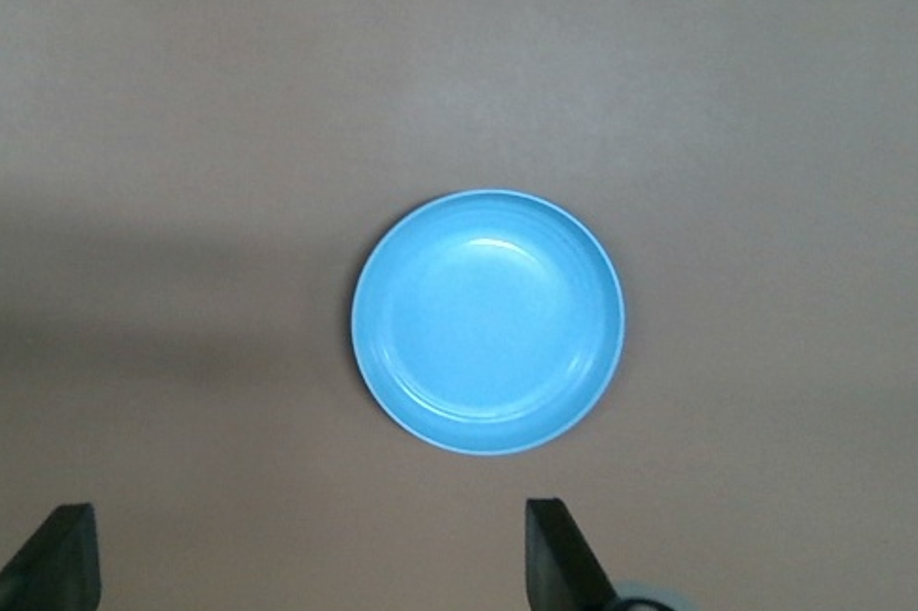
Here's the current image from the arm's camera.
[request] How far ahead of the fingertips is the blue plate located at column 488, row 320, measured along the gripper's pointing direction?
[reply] 15.0 in
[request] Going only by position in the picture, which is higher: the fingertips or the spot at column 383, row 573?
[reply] The fingertips
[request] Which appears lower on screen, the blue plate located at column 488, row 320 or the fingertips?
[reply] The fingertips
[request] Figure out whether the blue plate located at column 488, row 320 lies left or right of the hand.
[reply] Right
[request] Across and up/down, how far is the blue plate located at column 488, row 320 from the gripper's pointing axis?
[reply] 4.3 in right, 1.6 in down
